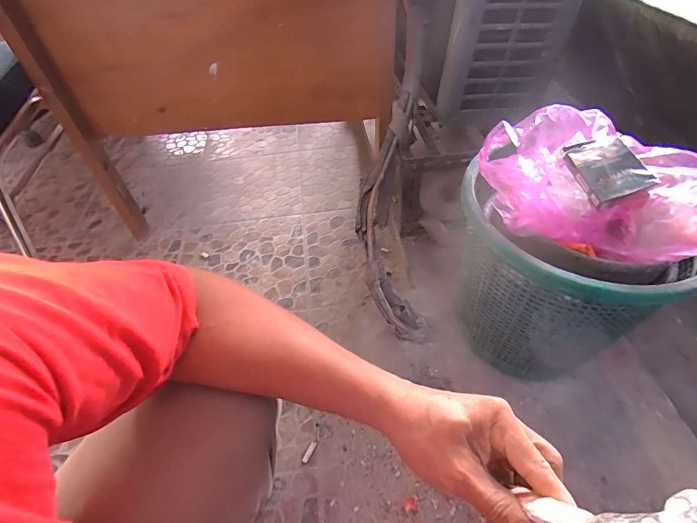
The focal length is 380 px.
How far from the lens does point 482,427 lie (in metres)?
0.277

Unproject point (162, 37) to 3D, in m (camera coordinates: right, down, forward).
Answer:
(-0.366, -0.442, 0.744)

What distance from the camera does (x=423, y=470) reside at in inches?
10.74

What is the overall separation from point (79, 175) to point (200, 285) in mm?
1207

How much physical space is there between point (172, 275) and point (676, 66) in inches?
42.88

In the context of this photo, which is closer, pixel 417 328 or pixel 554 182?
pixel 554 182

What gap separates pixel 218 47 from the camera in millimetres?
736

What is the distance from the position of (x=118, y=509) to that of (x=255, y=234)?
75.5cm

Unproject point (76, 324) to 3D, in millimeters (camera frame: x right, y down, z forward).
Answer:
(-148, 34, 205)

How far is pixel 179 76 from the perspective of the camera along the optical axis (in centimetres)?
78.8

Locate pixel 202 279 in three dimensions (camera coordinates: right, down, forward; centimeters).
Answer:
(-12.8, 1.6, 33.1)

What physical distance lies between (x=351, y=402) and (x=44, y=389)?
20.2 centimetres

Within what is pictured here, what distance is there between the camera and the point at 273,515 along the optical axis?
603 millimetres

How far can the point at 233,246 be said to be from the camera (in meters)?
0.982

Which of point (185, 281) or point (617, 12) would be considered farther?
point (617, 12)

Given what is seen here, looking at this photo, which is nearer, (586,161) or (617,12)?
(586,161)

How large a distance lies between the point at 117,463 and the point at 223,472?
9.0 cm

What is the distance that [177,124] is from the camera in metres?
0.840

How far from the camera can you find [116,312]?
235mm

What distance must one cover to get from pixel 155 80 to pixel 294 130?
58.1 centimetres

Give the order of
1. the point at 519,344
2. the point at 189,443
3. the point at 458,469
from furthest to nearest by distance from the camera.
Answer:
the point at 519,344, the point at 189,443, the point at 458,469

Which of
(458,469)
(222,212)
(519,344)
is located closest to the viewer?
(458,469)

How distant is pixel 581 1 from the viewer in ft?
2.260
